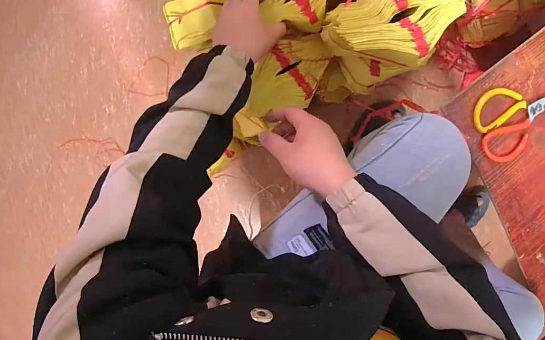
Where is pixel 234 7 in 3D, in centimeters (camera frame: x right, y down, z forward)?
(-6.3, -24.4, 44.3)

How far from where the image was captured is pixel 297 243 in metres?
0.436

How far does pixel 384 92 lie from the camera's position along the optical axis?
2.785 feet

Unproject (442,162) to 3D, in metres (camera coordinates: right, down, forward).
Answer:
(0.214, -0.010, 0.371)

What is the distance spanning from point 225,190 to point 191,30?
45.8cm

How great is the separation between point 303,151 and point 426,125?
0.567ft

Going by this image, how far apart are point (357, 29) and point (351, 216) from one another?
226 millimetres

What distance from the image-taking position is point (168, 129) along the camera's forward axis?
0.363 meters

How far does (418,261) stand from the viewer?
307 mm

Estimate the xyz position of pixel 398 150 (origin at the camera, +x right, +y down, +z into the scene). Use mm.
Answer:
(159, -25, 390)

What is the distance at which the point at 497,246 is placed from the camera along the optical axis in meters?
0.913

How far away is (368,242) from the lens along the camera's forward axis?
1.067 feet

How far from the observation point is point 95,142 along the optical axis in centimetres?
94.2

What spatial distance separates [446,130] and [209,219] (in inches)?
29.39

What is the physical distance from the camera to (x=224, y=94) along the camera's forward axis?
0.394 m

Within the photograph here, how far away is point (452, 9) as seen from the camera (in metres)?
0.341

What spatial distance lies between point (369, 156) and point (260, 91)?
8.78 inches
